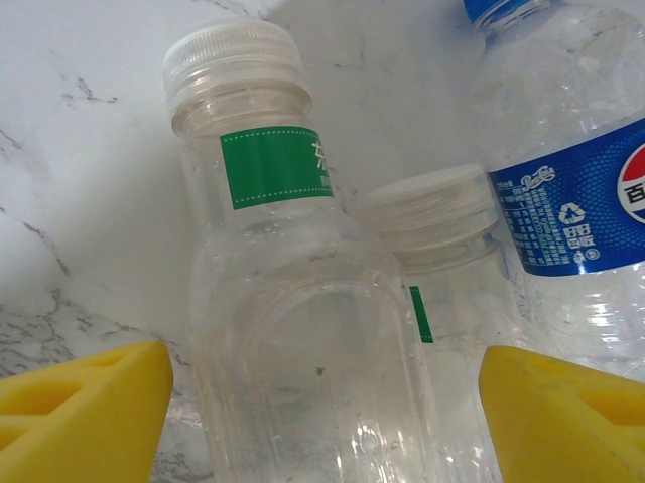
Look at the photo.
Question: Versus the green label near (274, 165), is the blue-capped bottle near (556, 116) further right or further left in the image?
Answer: right

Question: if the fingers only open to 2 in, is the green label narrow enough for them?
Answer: yes

